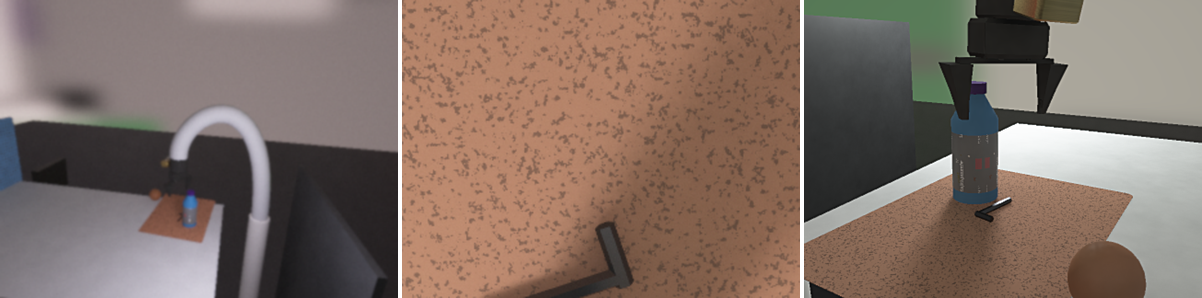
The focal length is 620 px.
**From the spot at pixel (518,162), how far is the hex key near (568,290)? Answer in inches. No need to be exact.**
2in

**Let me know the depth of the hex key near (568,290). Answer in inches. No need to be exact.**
It's 9in away.

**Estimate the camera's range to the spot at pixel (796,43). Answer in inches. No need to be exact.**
The spot at pixel (796,43) sits about 9in away.

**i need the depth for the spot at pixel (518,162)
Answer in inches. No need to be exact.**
Around 9in.

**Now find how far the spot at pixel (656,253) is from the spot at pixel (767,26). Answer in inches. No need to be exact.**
Roughly 4in in a straight line.

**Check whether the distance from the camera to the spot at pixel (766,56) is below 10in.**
Yes.

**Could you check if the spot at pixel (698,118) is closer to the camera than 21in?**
Yes.

